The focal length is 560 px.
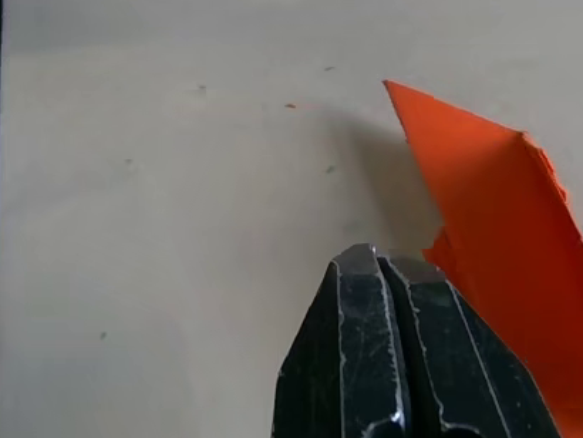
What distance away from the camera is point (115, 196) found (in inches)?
7.55

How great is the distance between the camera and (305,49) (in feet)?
0.772

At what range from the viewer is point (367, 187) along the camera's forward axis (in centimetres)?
18.5

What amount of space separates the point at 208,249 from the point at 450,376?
0.122m

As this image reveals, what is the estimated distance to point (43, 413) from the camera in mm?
146

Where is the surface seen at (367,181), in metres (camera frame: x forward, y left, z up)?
(0.187, -0.026, 0.013)

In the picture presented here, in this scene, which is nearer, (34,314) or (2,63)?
(34,314)

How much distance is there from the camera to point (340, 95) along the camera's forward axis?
0.214 m

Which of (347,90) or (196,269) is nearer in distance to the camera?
(196,269)

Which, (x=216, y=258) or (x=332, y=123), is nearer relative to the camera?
(x=216, y=258)

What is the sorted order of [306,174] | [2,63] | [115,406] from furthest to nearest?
[2,63] → [306,174] → [115,406]

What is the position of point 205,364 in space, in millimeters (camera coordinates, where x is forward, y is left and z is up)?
(151, 22, -38)

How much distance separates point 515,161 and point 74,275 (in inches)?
5.29

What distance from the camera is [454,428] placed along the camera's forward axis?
0.187 ft

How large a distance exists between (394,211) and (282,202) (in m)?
0.037

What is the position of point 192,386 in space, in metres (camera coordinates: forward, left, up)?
(0.147, 0.025, -0.043)

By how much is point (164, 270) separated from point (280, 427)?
4.57 inches

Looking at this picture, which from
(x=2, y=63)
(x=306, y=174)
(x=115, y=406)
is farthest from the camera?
(x=2, y=63)

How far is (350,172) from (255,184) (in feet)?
0.107

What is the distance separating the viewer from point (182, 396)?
145mm

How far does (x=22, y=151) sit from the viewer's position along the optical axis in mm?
208

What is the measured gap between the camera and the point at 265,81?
8.84 inches

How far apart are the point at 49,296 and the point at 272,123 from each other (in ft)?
0.312
